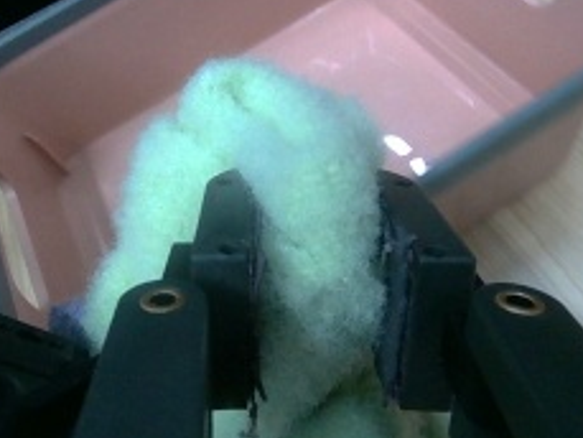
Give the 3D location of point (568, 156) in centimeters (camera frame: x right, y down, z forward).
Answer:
(12.9, -3.0, 26.7)

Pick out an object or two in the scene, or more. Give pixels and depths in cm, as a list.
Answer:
- tray (530, 77): 28.0 cm
- glove (288, 159): 9.4 cm

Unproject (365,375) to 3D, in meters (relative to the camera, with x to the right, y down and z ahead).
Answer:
(0.012, 0.026, 0.093)

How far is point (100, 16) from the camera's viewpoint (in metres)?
0.279

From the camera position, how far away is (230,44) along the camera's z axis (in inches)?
13.13

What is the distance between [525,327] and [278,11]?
30.3 centimetres

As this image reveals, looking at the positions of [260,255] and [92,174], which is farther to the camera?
[92,174]

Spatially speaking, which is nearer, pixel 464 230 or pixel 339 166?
pixel 339 166

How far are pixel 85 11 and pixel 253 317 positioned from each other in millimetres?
252

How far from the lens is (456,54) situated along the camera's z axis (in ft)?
1.014

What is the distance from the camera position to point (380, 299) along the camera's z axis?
0.289 feet

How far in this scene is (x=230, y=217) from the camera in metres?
0.083

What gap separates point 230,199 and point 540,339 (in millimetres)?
48

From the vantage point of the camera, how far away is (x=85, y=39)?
284 millimetres

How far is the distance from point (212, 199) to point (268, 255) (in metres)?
0.013

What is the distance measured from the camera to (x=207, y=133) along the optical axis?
10.1cm

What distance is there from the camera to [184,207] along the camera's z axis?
9.8cm

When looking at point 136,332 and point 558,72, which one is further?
point 558,72
